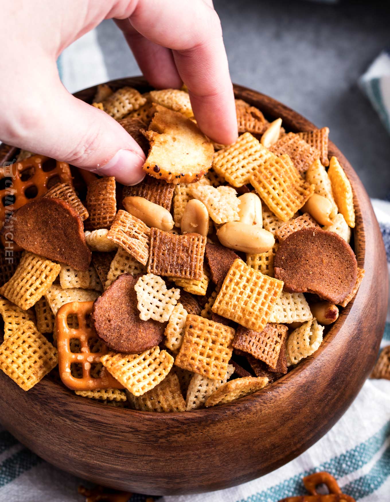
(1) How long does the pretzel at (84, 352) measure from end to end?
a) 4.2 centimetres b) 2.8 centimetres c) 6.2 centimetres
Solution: b
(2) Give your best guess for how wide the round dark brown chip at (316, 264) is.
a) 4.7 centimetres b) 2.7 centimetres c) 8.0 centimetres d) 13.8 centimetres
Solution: b
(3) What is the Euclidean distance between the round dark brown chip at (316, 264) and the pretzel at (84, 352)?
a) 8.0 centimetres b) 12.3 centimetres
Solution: a
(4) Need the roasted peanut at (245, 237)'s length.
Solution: 1.9 centimetres
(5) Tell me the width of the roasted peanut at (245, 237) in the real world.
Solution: 0.9 centimetres
